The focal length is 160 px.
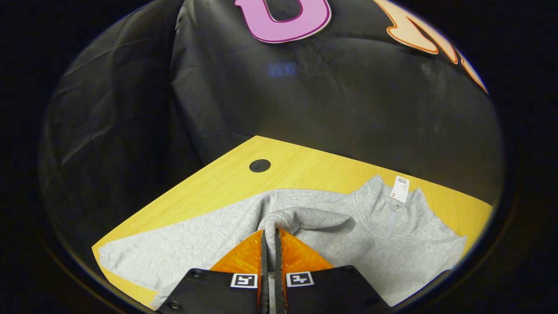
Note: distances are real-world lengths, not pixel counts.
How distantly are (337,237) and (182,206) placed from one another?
1.112 feet

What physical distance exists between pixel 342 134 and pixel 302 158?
0.132m

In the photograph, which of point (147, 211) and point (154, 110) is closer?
point (147, 211)

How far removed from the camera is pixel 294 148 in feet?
1.554

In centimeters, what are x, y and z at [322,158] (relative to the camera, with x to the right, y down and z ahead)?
(11.8, 0.5, 41.4)

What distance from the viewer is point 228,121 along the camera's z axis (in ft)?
1.912

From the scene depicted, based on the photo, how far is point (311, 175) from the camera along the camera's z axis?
36.2 cm

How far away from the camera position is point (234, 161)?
0.461 meters

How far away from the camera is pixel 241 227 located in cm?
22.4

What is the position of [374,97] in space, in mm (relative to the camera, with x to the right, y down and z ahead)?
(199, -141, 256)

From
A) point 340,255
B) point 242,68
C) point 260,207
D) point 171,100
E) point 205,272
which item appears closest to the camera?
point 205,272

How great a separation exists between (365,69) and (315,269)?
1.131 feet

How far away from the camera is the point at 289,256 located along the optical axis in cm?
8.2

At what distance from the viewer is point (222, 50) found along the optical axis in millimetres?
375

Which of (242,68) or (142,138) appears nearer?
(242,68)

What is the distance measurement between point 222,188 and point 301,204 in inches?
7.96

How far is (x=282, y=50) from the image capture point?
11.84 inches

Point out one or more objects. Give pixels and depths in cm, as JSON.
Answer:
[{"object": "collar tag", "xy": [400, 188], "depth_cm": 26.6}, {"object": "sweatshirt", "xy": [187, 245], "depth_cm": 19.0}, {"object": "table", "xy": [309, 169], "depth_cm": 38.3}]
